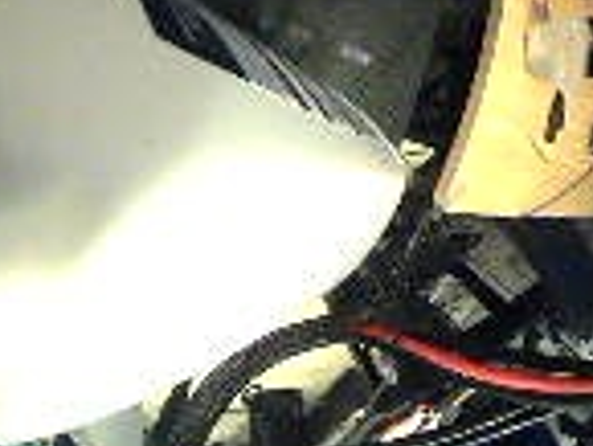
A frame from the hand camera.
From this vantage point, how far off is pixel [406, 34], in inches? 11.1
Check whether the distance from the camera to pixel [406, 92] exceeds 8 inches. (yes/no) yes
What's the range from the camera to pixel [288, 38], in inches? 9.5
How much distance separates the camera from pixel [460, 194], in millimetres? 456
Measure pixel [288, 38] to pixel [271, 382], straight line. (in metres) 2.283
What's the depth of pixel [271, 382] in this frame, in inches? 83.7
